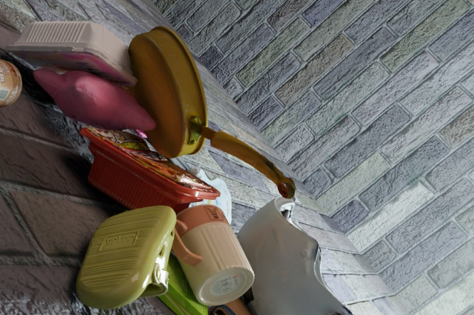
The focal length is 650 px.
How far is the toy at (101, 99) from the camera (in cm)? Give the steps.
Edge pixels: (34, 78), (155, 123)
Actual span ≈ 19.3 cm
Span in pixels = √((155 - 34)² + (123 - 78)²) = 129 px
Distance from the camera = focal length · actual span / span in pixels = 650 · 19.3 / 129 = 97.2 cm
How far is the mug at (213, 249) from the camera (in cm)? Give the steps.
Edge pixels: (186, 209), (232, 301)
Actual span ≈ 13.0 cm
Span in pixels = √((232 - 186)² + (301 - 209)²) = 103 px
Distance from the camera = focal length · actual span / span in pixels = 650 · 13.0 / 103 = 82.0 cm
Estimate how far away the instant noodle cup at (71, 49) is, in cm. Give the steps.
Edge pixels: (6, 49), (136, 79)
Actual span ≈ 20.1 cm
Span in pixels = √((136 - 6)² + (79 - 49)²) = 133 px
Distance from the camera = focal length · actual span / span in pixels = 650 · 20.1 / 133 = 98.2 cm
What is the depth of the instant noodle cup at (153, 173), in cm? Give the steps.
Edge pixels: (79, 131), (189, 205)
Actual span ≈ 18.5 cm
Span in pixels = √((189 - 79)² + (205 - 131)²) = 133 px
Distance from the camera = focal length · actual span / span in pixels = 650 · 18.5 / 133 = 90.4 cm
